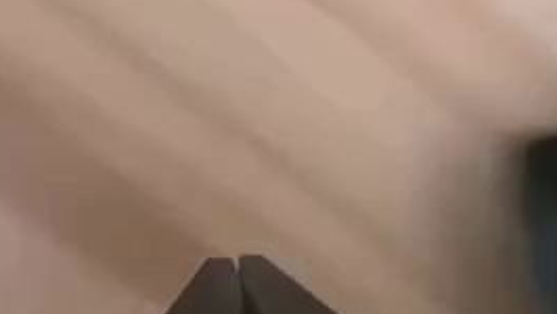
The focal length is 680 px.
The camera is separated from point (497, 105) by eighteen centimetres.
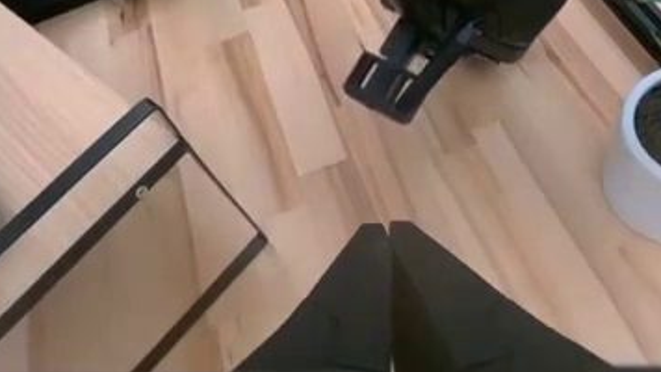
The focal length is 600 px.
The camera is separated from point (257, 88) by fifty-three centimetres.
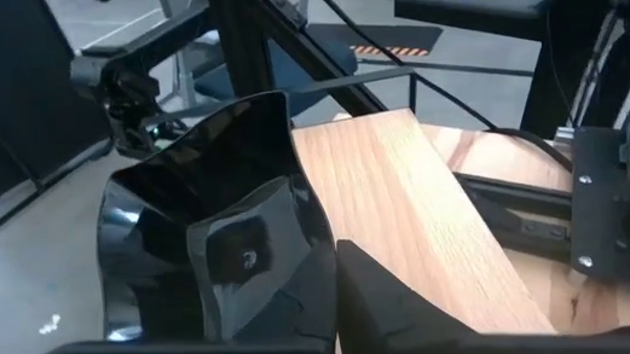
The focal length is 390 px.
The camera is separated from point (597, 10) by sixty centimetres.
